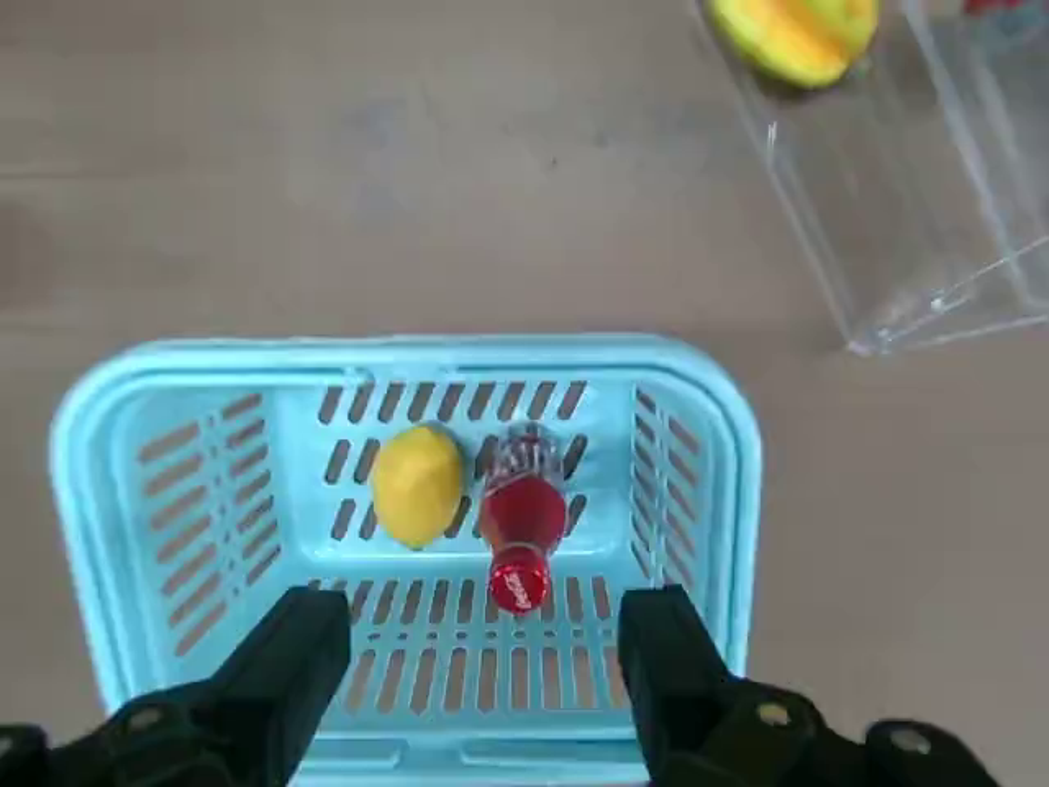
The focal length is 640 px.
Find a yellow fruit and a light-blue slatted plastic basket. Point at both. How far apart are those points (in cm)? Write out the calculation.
Yellow fruit: pixel (417, 474), depth ≈ 41.9 cm
Light-blue slatted plastic basket: pixel (213, 459), depth ≈ 38.3 cm
Gap in the image plane ≈ 11.8 cm
Depth gap = 41.9 - 38.3 = 3.6 cm
Straight-line distance = sqrt(gap in the image plane^2 + depth gap^2) = sqrt(11.8^2 + 3.6^2) = 12.3 cm
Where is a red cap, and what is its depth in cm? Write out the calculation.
Position in the image: (518, 574)
Edges: (519, 545), (519, 614)
Span in the image = 614 - 545 = 69 px
True span ≈ 3.1 cm
Distance = focal length * true span / span in the image = 640 * 3.1 / 69 = 28.8 cm
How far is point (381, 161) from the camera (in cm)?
42.3
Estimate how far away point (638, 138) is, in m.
0.419
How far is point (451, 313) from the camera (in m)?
0.448
